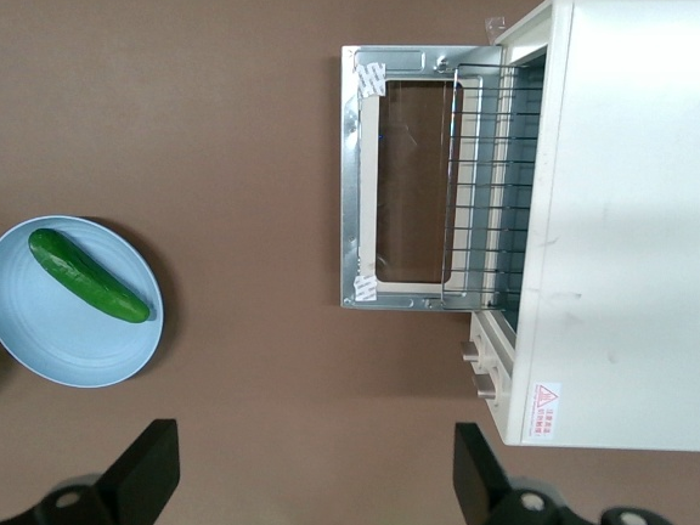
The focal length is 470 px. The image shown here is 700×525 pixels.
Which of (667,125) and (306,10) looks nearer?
(667,125)

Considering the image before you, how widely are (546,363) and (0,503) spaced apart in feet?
2.594

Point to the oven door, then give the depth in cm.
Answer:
[404,175], 55.2 cm

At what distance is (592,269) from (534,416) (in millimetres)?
134

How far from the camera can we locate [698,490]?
0.643 m

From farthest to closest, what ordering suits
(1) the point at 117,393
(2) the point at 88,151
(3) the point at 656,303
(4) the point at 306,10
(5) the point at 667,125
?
(1) the point at 117,393
(2) the point at 88,151
(4) the point at 306,10
(3) the point at 656,303
(5) the point at 667,125

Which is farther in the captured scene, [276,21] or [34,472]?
[34,472]

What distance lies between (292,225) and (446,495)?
443mm

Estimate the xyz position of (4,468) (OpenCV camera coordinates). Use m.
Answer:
(-0.498, 0.297, 0.674)

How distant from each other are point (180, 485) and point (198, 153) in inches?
18.55

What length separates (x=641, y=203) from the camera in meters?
0.340

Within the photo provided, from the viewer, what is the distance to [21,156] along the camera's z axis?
55.4cm

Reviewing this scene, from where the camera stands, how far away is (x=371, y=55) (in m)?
0.484

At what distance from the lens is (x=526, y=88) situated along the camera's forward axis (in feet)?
1.538

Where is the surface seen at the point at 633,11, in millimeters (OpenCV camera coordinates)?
(188, -166, 305)

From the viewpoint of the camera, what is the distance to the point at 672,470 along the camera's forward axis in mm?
636

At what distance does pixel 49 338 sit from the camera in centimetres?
60.8

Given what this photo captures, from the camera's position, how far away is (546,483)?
647 millimetres
